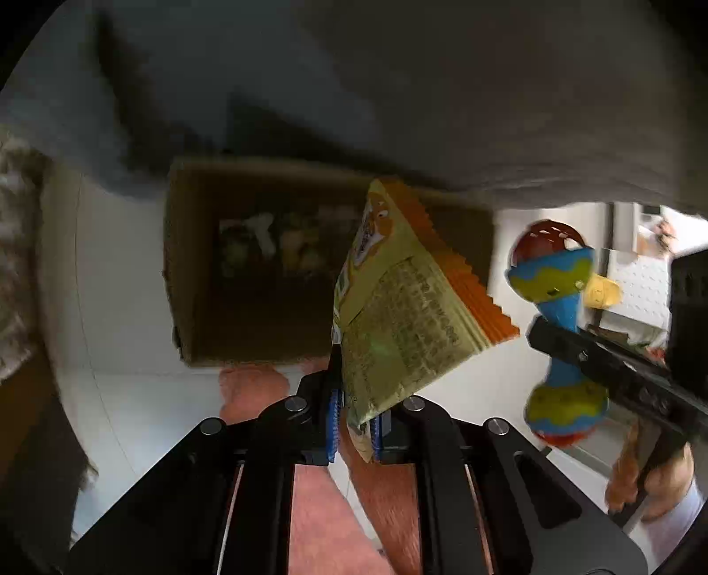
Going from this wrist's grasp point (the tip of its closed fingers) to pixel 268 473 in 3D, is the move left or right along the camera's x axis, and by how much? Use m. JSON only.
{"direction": "left", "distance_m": 0.020}

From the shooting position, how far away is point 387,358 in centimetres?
7.3

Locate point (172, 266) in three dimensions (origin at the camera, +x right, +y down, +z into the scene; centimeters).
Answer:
(-14.2, -1.7, 17.7)

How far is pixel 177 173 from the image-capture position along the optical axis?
16.2cm

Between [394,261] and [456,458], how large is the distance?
0.193 feet

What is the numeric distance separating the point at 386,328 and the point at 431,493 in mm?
46

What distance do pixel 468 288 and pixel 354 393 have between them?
4.7cm

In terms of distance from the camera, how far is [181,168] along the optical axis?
16.4cm

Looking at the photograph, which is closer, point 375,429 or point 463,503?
point 463,503

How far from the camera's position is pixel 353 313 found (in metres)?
0.10

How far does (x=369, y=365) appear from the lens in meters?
0.08

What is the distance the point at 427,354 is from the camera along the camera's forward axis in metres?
0.06

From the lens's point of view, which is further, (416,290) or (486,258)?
(486,258)

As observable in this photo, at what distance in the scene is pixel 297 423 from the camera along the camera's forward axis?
7.0 cm

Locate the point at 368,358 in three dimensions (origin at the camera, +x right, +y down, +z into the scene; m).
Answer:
(0.004, 0.021, 0.080)

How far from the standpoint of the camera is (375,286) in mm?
87

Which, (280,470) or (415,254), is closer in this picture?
(280,470)

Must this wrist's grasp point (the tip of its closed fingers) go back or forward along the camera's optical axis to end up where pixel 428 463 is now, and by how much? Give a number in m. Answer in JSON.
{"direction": "back", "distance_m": 0.076}

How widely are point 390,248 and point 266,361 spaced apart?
0.18 m

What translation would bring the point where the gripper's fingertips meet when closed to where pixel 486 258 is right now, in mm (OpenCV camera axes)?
(173, -73, 197)

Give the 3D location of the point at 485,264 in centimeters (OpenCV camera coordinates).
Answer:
(17.1, -3.1, 33.0)

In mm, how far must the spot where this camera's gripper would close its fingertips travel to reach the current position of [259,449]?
78

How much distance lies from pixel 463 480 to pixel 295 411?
5.1 cm

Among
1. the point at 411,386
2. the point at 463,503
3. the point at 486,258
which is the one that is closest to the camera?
the point at 463,503

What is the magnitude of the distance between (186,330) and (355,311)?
18.8cm

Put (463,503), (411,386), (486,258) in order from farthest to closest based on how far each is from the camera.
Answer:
(486,258)
(411,386)
(463,503)

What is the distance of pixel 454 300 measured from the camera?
0.202ft
